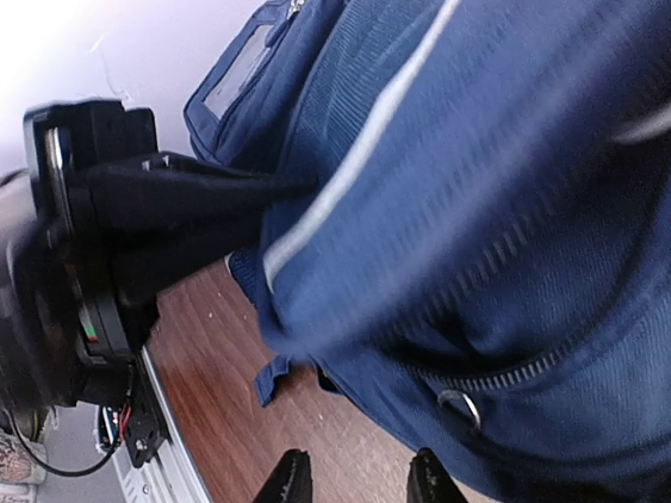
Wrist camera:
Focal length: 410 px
The range from the camera to the surface at (112, 368) is 15.0 inches.
The range from the camera to the surface at (104, 355) is 5.2 inches.
The range from the camera to the surface at (126, 62) is 17.3 inches.
The range from the camera to the surface at (140, 64) is 17.7 inches.
The range from the camera to the surface at (242, 247) is 5.5 inches.
The range from the camera to the surface at (35, 336) is 2.7 inches.
The z-distance from the camera to the surface at (296, 415) is 10.6 inches.
